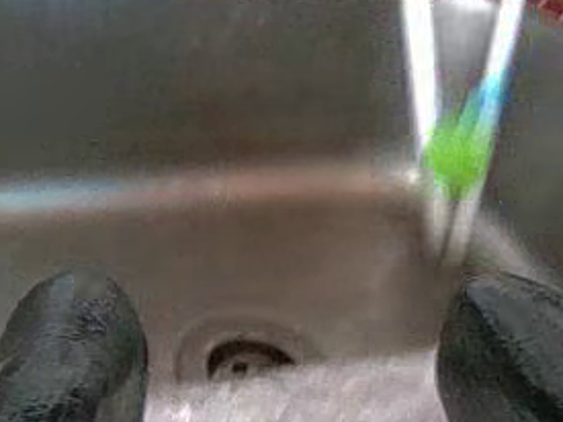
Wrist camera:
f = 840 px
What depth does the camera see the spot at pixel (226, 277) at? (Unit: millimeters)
Around 477 millimeters
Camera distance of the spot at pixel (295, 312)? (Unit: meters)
Around 0.468 meters
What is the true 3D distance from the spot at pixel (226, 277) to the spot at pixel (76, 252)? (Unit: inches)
Around 3.4 inches
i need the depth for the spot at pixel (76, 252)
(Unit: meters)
Around 0.461 meters
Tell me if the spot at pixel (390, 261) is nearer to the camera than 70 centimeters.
Yep
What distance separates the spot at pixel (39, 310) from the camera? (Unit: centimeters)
Around 9.4 centimeters
